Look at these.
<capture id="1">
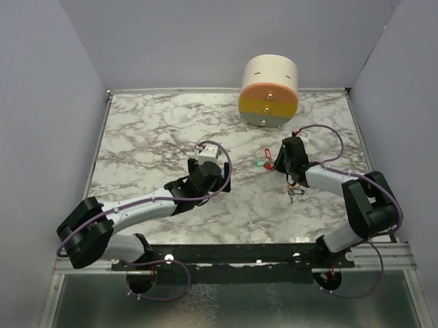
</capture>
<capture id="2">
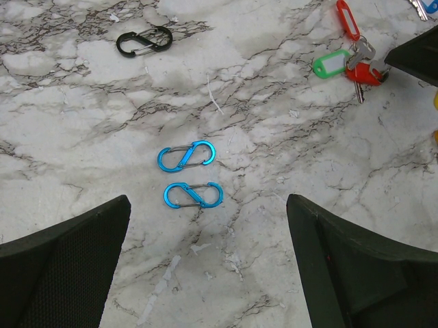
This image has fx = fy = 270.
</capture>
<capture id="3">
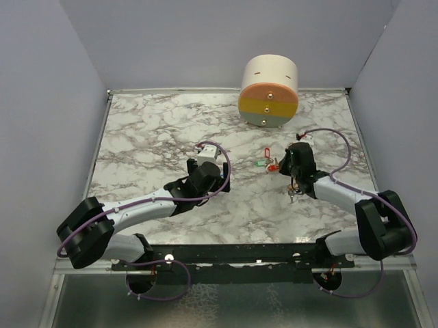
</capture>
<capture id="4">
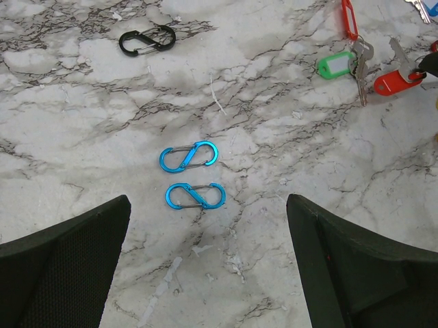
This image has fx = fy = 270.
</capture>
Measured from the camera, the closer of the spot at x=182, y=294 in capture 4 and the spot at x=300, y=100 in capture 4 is the spot at x=182, y=294 in capture 4.
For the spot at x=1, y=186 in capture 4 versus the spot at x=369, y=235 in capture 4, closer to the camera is the spot at x=369, y=235 in capture 4.
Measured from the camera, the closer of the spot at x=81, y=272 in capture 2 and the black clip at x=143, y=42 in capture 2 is the spot at x=81, y=272 in capture 2.
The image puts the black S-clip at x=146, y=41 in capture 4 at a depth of two hundred forty-one millimetres.
